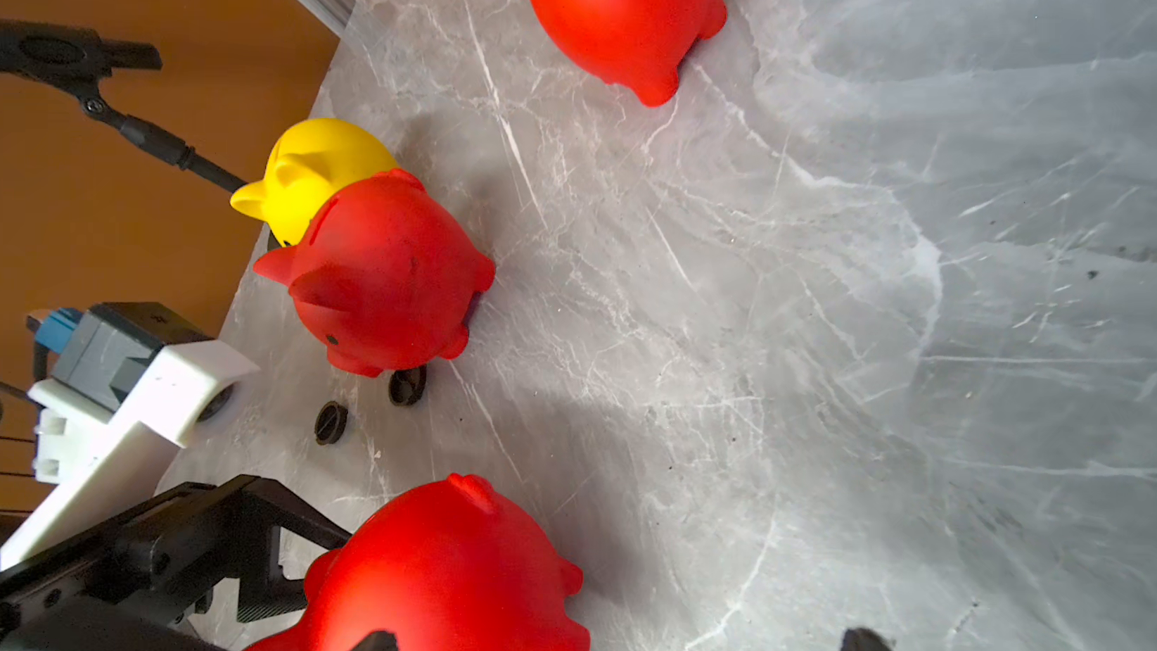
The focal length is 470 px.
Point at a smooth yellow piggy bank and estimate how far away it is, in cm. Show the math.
Position in the image: (325, 155)
Endpoints: (252, 216), (365, 131)
Span in pixels = sqrt((365 - 252)^2 + (216 - 131)^2) = 141 px
Actual span: about 10.5 cm
Depth = focal length * actual span / span in pixels = 470 * 10.5 / 141 = 35.0 cm
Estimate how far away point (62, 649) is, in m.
0.14
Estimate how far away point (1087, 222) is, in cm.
18.1
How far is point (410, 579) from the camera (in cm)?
16.7
